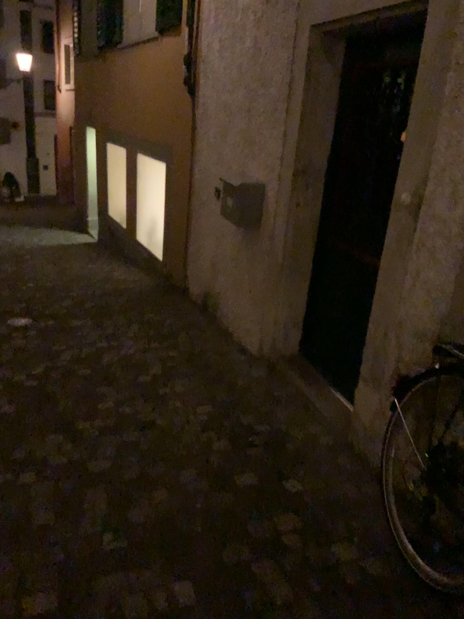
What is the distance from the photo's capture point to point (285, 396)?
9.73 feet

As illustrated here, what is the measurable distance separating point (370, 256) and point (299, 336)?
0.98 metres

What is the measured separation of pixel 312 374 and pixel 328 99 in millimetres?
1588

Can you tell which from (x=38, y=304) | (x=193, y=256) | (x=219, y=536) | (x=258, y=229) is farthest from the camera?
(x=193, y=256)

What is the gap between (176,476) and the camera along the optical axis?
7.09 ft

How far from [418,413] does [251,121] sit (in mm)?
2285

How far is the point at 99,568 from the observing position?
5.40ft

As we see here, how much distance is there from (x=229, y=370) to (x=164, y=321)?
3.76ft

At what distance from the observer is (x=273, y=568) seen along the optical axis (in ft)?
5.51

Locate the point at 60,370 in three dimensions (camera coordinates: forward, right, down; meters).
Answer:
(3.21, -1.06, 0.42)

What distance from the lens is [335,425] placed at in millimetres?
2627

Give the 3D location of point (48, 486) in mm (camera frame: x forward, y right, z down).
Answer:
(2064, -732, 733)

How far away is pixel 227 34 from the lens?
13.1 feet

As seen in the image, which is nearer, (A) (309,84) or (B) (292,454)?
(B) (292,454)

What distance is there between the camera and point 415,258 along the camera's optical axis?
6.28 ft

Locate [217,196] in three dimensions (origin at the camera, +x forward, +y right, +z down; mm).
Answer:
(3492, -92, -723)

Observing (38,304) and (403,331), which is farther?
(38,304)

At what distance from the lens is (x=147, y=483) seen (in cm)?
211

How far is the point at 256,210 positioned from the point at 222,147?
3.56 ft

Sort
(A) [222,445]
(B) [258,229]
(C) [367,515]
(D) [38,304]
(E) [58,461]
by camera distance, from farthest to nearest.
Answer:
(D) [38,304] > (B) [258,229] > (A) [222,445] > (E) [58,461] > (C) [367,515]

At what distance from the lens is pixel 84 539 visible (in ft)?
5.81

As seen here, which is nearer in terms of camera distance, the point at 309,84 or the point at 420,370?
the point at 420,370

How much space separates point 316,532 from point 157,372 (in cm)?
164
